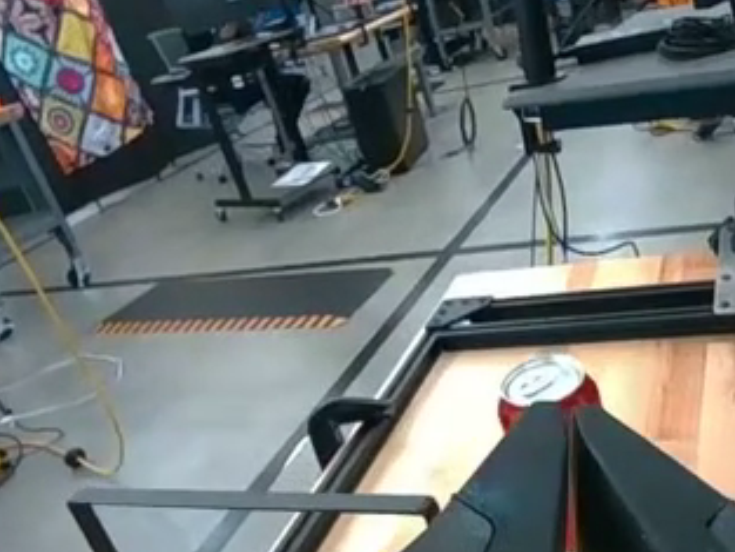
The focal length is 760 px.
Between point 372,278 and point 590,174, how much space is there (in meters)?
1.250

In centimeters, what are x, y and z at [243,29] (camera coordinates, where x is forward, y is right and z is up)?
(426.5, -63.9, 131.1)

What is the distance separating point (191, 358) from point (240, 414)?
0.594 m

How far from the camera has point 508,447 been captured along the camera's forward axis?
0.284 ft

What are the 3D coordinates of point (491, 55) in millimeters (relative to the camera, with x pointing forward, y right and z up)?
(6375, 1058, 1854)

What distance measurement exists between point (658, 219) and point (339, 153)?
2.454 metres

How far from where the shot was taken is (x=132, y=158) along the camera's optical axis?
5.868 metres

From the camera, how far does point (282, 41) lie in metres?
4.328

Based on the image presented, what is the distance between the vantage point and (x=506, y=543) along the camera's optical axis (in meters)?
0.063

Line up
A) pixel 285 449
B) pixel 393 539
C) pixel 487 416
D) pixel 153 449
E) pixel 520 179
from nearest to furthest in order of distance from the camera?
pixel 393 539, pixel 487 416, pixel 285 449, pixel 153 449, pixel 520 179

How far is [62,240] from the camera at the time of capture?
4594mm

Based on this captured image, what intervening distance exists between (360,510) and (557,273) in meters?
0.590

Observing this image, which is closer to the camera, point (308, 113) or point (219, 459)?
point (219, 459)

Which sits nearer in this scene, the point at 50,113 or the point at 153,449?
the point at 153,449

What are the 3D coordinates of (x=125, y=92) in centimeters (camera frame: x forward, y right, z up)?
(582.0, -168.3, 129.9)

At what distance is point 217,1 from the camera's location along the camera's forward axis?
13.248 ft

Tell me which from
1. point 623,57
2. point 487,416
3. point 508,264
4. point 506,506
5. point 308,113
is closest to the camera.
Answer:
point 506,506

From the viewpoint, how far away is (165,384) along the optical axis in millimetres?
2986

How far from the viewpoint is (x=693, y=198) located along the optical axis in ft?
10.025

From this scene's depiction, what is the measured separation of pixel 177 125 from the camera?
5786mm

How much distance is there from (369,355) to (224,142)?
2.418m

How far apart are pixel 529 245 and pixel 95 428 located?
176.2 centimetres

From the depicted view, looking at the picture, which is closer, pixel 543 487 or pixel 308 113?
pixel 543 487
